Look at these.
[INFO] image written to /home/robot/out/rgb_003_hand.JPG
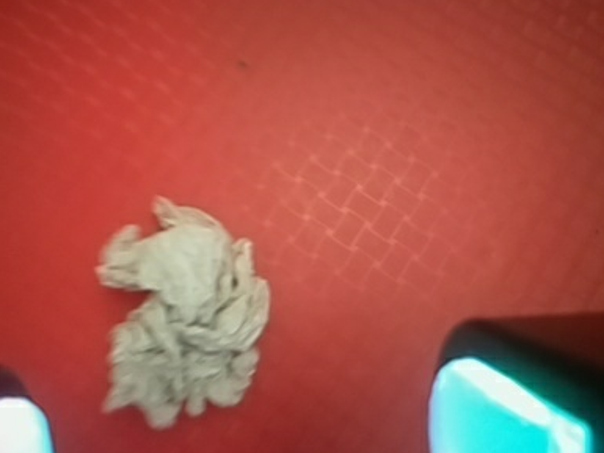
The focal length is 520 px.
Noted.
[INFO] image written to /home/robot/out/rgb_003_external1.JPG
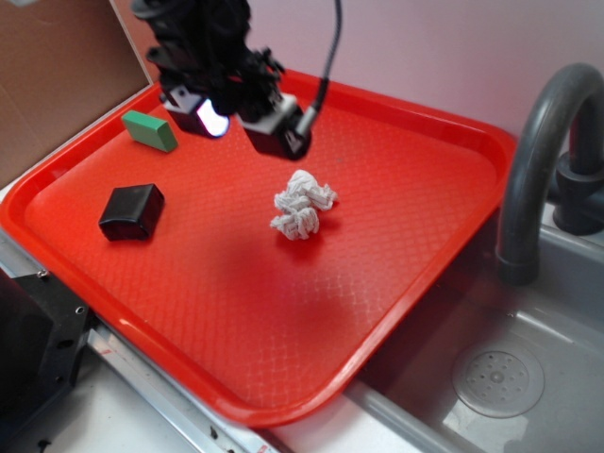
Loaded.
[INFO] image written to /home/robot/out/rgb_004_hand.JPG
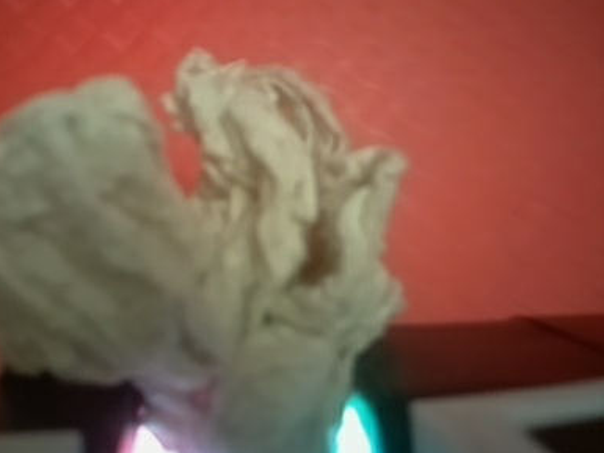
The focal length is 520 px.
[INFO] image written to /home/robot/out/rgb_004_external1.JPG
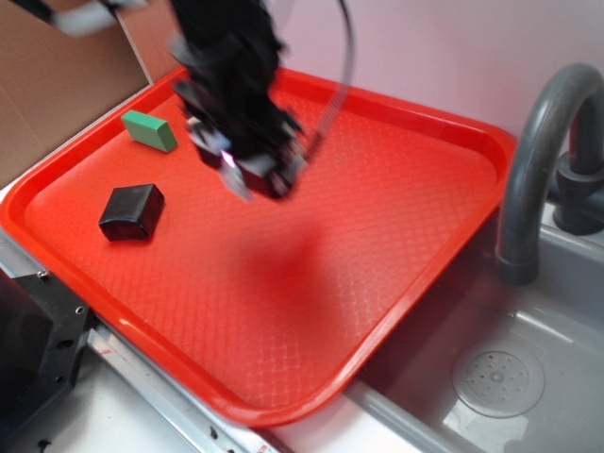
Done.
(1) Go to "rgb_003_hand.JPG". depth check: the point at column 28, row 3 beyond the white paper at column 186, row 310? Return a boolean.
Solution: true
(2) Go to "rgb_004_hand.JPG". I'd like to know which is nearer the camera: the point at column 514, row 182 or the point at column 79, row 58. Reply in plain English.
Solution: The nearer one is the point at column 79, row 58.
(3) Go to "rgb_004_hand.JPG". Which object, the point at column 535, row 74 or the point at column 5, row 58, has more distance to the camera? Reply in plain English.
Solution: The point at column 535, row 74, I'd say.
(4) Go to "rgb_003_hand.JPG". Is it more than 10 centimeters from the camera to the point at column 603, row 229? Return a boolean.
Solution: true
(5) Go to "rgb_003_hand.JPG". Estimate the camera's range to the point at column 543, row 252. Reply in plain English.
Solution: Roughly 16.6 centimeters.
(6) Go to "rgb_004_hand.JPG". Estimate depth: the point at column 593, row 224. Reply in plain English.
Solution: 13.4 centimeters or so.
